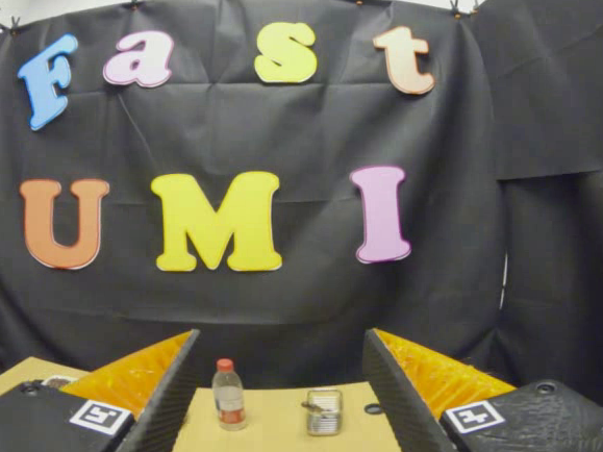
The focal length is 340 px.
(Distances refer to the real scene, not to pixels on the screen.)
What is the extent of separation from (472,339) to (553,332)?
312 millimetres

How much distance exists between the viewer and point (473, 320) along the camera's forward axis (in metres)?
0.950

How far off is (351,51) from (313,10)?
0.218 meters

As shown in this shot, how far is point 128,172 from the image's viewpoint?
2.845 ft

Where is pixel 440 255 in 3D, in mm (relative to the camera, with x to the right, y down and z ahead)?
(419, 112, 958)

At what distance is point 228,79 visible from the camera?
878mm

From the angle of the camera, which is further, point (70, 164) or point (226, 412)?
point (70, 164)

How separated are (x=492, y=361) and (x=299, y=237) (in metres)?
0.835

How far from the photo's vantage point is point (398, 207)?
3.087 feet

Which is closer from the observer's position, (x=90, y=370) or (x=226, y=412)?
(x=226, y=412)

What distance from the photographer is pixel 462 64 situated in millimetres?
899

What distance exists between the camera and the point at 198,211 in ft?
2.959

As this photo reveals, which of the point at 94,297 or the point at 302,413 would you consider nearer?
the point at 302,413

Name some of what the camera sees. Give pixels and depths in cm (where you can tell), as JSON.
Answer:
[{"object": "table", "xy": [279, 444]}, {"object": "small metal toaster", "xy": [324, 411], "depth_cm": 61.6}, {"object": "red cap", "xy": [225, 366], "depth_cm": 58.6}]

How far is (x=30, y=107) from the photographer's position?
30.78 inches

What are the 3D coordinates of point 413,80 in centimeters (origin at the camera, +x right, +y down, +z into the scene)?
(35.9, -50.9, 91.3)

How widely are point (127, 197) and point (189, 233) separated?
0.221 m

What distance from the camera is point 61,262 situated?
0.827 metres
